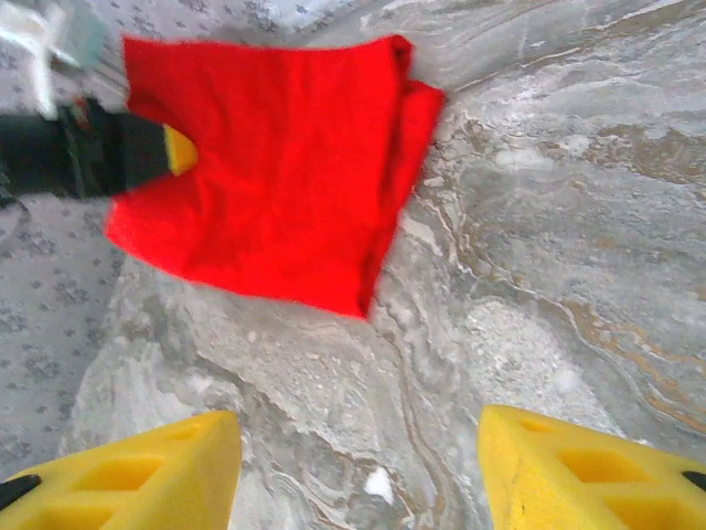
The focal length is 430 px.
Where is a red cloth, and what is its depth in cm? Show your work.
Location: (312, 138)
Edges: (262, 296), (286, 50)
Span in pixels = √((286 − 262)² + (296 − 50)²) = 247 px
True span ≈ 21.1 cm
Depth = focal length × true span / span in pixels = 430 × 21.1 / 247 = 36.7 cm
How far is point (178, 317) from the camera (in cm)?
48.3
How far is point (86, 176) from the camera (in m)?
0.273
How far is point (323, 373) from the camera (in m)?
0.318
